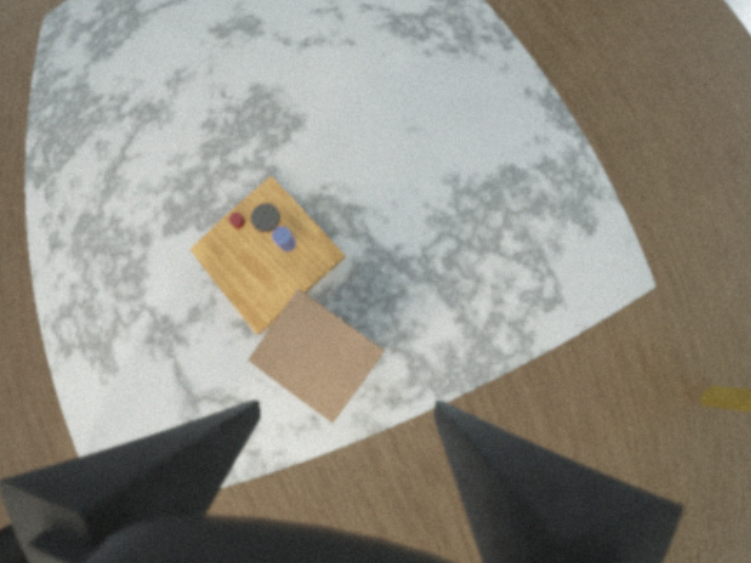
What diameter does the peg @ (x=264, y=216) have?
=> 0.03 meters
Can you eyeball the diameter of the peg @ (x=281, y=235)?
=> 0.02 meters
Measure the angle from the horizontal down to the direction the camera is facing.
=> 81°
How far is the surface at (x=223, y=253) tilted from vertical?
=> 90°
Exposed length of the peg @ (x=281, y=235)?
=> 0.03 meters
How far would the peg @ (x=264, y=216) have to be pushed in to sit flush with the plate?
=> 0.01 meters
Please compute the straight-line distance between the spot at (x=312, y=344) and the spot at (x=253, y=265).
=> 0.19 meters
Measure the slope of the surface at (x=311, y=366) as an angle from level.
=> 0°
